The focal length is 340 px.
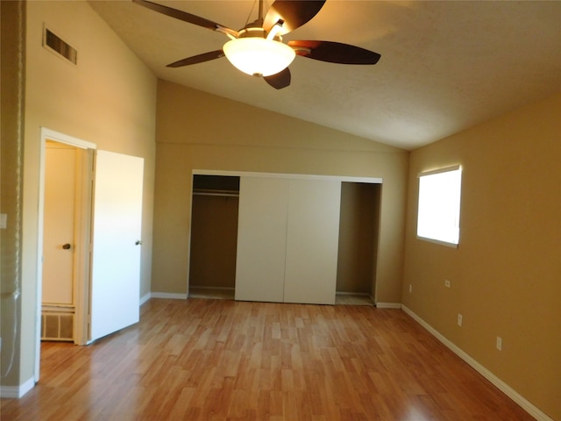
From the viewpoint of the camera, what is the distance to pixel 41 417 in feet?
7.63

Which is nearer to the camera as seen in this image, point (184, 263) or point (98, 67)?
point (98, 67)

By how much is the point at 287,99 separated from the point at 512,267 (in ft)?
10.2

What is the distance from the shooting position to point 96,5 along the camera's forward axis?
10.8 ft

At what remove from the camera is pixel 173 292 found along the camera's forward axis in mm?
5344

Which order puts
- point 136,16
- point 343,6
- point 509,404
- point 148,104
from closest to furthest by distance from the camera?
1. point 343,6
2. point 509,404
3. point 136,16
4. point 148,104

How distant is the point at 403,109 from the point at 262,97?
195cm

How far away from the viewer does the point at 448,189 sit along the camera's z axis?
13.6 ft

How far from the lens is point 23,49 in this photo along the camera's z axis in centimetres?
249

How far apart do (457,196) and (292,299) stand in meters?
2.77

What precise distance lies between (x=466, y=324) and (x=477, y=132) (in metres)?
1.96

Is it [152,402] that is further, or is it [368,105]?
[368,105]

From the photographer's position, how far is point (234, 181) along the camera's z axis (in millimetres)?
5883

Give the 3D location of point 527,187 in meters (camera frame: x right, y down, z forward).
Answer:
(1.97, -0.19, 2.74)

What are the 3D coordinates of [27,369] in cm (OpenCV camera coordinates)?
(-195, 123, 264)

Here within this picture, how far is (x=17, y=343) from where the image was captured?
255cm

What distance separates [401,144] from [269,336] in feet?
10.7

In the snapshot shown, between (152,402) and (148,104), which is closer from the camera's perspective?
(152,402)

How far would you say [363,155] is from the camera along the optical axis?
17.4ft

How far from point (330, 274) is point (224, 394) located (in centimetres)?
290

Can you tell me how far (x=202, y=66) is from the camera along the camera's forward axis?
4.09 meters

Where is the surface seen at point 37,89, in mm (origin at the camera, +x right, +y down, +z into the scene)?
(-1877, -937, 2643)

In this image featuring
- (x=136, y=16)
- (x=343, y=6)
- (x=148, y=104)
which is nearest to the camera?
(x=343, y=6)
